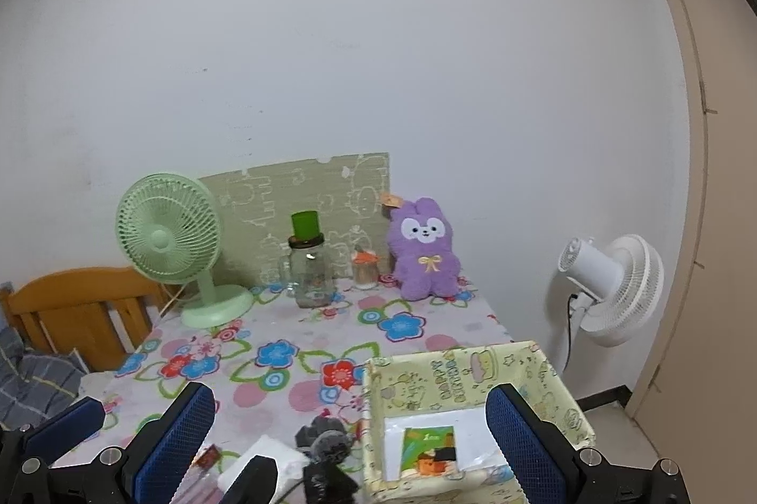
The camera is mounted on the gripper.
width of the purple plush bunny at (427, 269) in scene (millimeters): 120
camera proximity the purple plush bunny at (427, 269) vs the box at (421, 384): box
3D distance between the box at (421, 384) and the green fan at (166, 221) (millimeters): 472
